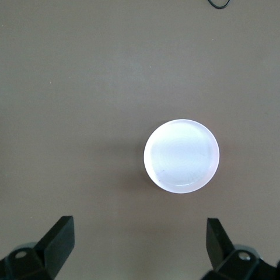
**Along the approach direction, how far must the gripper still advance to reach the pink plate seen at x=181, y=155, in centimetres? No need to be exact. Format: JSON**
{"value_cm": 40}

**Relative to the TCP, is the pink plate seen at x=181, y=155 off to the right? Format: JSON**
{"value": true}

